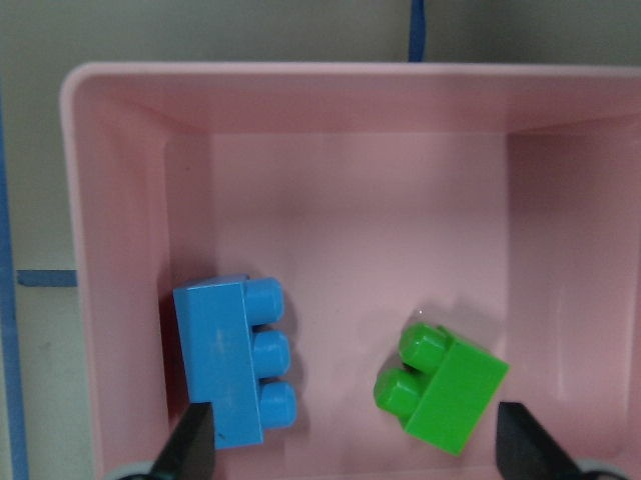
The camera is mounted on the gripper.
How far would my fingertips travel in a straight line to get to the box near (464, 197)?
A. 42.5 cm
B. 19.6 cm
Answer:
B
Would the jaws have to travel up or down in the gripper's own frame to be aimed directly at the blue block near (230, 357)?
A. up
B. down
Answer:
B
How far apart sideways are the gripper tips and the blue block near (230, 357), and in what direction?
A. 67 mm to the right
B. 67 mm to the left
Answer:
B
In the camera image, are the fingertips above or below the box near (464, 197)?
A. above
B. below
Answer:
B
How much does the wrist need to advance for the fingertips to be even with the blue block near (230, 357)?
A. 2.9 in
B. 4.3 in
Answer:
B
